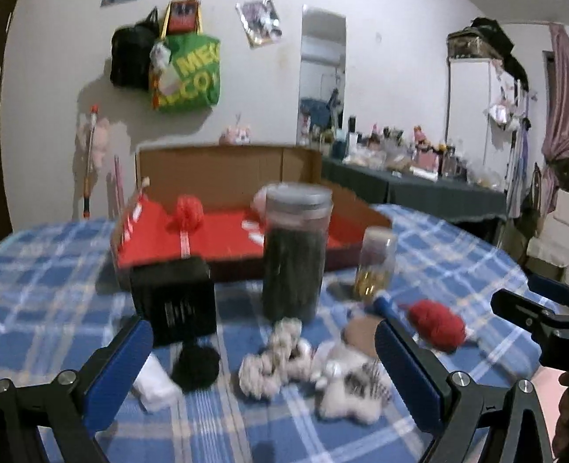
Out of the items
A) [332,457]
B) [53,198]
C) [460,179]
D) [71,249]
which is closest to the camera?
[332,457]

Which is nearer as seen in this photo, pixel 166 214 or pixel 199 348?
pixel 199 348

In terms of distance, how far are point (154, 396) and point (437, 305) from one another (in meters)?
0.27

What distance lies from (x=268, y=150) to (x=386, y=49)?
1.58 meters

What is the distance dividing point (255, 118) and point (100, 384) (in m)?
1.44

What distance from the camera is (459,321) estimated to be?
221mm

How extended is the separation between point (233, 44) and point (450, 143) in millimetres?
1728

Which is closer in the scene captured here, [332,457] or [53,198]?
[332,457]

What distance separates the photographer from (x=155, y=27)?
90.2cm

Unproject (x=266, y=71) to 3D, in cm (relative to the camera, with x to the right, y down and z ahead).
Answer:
(-8.0, -85.2, 125.6)

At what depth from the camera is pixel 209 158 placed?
484mm

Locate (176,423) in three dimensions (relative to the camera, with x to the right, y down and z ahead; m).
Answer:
(-0.070, 0.129, 0.138)

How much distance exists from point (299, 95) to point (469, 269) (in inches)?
51.12

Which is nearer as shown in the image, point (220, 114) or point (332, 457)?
point (332, 457)

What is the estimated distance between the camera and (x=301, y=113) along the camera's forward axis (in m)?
1.41

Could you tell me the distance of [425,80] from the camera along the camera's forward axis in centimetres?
161.1

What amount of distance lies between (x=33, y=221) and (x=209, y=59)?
1.30 metres

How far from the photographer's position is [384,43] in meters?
1.41

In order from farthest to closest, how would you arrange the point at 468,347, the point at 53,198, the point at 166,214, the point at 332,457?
the point at 53,198
the point at 166,214
the point at 468,347
the point at 332,457

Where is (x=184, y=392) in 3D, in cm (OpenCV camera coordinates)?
(-7.2, 11.9, 16.4)

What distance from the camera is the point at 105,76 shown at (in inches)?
37.94

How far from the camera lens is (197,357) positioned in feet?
0.57

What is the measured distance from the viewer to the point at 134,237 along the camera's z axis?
12.90 inches
